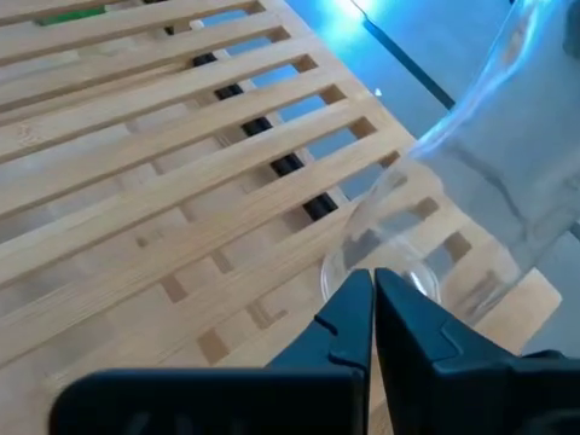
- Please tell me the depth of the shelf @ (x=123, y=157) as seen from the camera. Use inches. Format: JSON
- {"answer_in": 7.0}
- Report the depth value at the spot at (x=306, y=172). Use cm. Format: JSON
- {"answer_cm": 18.7}
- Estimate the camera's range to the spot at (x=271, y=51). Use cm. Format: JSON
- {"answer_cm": 22.7}
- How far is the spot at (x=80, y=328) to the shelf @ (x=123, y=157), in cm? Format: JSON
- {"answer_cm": 7.3}
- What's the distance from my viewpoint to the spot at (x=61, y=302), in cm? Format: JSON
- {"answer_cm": 14.7}
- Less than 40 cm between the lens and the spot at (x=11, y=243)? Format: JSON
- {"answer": true}
